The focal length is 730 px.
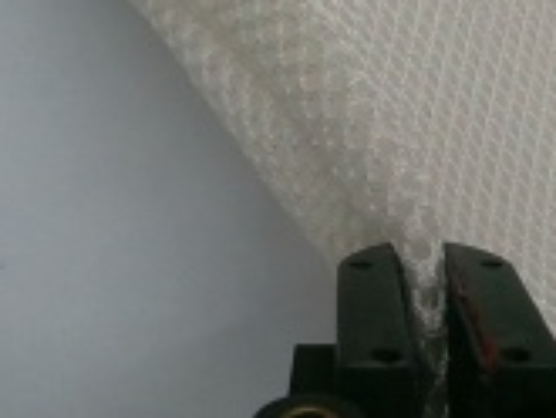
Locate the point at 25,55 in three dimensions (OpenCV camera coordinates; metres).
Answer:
(-0.063, -0.038, 0.194)

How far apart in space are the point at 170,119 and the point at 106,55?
2.7 centimetres

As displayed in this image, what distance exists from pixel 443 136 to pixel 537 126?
24 millimetres

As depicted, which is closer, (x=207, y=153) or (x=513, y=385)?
(x=513, y=385)

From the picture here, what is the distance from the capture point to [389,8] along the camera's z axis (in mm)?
169

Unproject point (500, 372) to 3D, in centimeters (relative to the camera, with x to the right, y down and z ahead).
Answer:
(2.4, 1.8, 7.6)

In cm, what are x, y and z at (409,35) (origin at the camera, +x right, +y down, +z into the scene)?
(3.0, -3.9, 16.8)

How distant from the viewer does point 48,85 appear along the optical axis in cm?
18.8

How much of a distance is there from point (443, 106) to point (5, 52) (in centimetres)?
11.1

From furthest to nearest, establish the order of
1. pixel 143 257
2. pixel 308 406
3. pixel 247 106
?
1. pixel 143 257
2. pixel 247 106
3. pixel 308 406

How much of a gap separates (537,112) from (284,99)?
0.072 m

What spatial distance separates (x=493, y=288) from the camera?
94mm

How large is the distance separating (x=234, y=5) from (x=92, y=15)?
8.1 centimetres

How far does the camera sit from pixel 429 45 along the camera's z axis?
169mm

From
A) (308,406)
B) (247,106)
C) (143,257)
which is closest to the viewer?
(308,406)

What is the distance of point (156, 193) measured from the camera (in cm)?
17.1

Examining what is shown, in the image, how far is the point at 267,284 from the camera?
0.158m

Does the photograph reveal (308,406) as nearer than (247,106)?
Yes

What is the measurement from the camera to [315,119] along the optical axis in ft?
0.401

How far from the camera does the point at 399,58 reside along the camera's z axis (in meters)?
0.166

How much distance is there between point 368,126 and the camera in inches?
4.74

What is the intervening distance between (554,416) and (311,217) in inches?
2.55

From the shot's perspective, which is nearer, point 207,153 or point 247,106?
point 247,106
